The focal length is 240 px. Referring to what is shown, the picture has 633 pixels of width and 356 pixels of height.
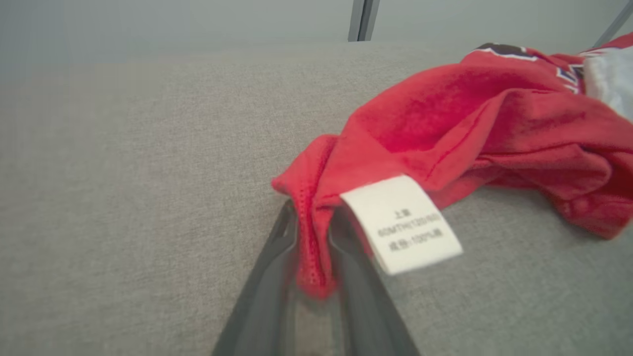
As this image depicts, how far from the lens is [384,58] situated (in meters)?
0.28

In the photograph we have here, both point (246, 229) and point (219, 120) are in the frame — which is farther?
point (219, 120)

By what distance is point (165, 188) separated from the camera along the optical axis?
13.8 centimetres

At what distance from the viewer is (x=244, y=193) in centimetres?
13.8

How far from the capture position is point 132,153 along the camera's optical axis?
15.4 centimetres

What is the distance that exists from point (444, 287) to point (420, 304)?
1.6 cm

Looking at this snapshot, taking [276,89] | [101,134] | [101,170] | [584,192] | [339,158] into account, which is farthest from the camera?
[276,89]

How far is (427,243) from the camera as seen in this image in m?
0.07

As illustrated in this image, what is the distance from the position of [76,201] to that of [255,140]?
4.20 inches

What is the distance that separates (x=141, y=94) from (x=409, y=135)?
8.67 inches

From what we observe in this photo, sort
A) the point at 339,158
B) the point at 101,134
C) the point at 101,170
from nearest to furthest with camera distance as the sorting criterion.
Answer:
the point at 339,158, the point at 101,170, the point at 101,134

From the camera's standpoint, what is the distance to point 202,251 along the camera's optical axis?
0.12 meters

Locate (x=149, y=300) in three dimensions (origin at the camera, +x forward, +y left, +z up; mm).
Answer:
(102, 72, -48)

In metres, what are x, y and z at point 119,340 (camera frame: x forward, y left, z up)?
(0.093, 0.078, -0.061)

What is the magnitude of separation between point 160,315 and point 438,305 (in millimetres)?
121

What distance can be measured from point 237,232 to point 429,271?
0.320 feet

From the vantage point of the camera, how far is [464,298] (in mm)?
112

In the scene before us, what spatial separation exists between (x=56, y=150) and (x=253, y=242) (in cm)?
15.7

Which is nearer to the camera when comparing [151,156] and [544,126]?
[544,126]

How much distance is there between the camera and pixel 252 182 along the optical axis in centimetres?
14.3

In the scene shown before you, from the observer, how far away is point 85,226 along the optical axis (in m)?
0.12

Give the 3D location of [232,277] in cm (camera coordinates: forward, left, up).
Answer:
(11.0, 3.8, -4.1)

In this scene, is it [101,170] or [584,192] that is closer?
[584,192]
